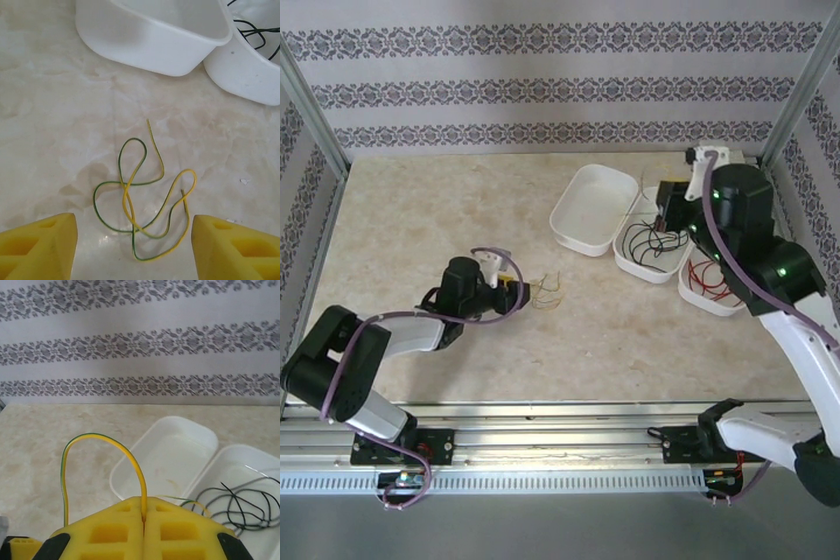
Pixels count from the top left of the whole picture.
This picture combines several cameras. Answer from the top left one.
<question>Is point x=67, y=160 nearer the camera than point x=223, y=240 is?</question>
<answer>nope</answer>
<question>Is point x=193, y=45 nearer the camera than point x=98, y=164 is?</question>
<answer>nope</answer>
<question>Is point x=141, y=217 nearer the camera than point x=260, y=73 is?</question>
<answer>yep</answer>
<question>What's the depth to point x=60, y=79 (centimeters)? Write numbers in words.</question>
<answer>twenty centimetres</answer>
<question>Estimate the real-world distance between point x=141, y=217 and point x=260, y=73. I need it in centimeters. Write numbers in words.</question>
<answer>twenty-one centimetres</answer>
<question>What distance is there between point x=223, y=240 and point x=193, y=45 (centimeters)? Write numbers in words.</question>
<answer>eighteen centimetres</answer>
